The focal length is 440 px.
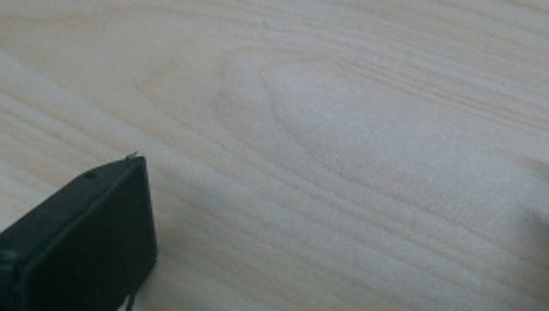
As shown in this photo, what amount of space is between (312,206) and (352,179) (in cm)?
1.2

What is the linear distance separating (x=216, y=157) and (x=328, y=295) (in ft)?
0.139

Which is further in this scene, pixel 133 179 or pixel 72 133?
pixel 72 133

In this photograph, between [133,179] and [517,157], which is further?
[517,157]

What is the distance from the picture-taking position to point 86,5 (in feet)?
0.451

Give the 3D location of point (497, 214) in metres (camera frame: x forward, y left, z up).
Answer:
(0.097, -0.051, -0.014)

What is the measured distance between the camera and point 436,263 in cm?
9.4

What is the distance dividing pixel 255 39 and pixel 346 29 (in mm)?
26

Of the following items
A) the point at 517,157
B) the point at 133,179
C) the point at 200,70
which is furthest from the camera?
the point at 200,70

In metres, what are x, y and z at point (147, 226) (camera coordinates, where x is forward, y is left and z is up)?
(0.083, 0.023, -0.013)

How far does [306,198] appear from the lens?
0.103 meters

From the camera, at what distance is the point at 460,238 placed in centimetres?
9.6

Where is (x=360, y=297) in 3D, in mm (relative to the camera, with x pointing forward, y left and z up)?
(93, -18, -30)

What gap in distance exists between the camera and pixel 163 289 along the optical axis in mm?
98

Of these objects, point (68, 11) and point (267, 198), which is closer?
point (267, 198)

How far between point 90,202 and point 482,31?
10.9 centimetres

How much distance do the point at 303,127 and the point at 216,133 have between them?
22 millimetres

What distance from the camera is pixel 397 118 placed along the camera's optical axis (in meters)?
0.110

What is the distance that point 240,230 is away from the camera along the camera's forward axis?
102mm

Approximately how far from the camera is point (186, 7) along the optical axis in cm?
13.4

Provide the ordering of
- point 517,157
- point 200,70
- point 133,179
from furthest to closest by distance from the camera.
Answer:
point 200,70 → point 517,157 → point 133,179

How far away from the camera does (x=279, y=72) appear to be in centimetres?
12.0
